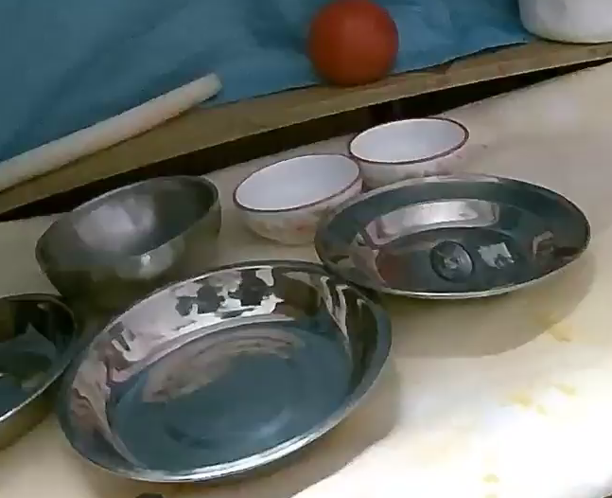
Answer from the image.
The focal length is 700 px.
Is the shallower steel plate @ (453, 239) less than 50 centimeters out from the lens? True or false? True
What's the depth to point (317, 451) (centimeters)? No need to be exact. Approx. 26 centimeters
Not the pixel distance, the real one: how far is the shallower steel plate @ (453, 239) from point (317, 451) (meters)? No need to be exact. Approx. 0.17 meters
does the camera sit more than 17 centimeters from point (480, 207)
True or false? True
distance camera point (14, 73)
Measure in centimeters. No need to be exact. Approx. 49 centimeters
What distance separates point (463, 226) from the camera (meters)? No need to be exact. Approx. 0.39 meters
